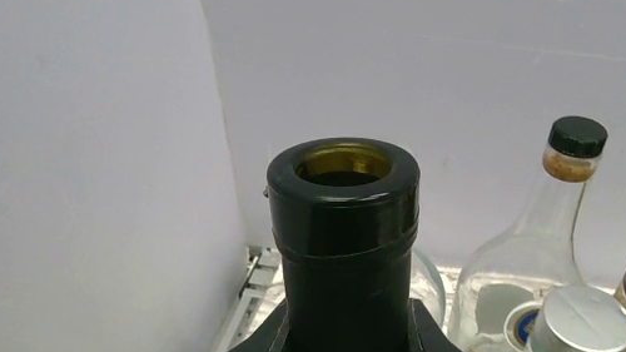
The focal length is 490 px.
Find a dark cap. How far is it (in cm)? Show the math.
Pixel: (577, 137)
Edge pixels: (551, 128), (603, 145)
Apparent size = √((603 − 551)² + (145 − 128)²) = 55 px
Actual size ≈ 2.7 cm
Distance = focal length × actual size / apparent size = 490 × 2.7 / 55 = 24.1 cm
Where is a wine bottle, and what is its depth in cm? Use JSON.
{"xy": [341, 193], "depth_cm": 8.3}
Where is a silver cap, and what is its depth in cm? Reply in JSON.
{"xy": [582, 327], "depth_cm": 17.7}
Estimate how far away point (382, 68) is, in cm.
41.5
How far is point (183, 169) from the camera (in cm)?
39.6
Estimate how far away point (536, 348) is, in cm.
19.0
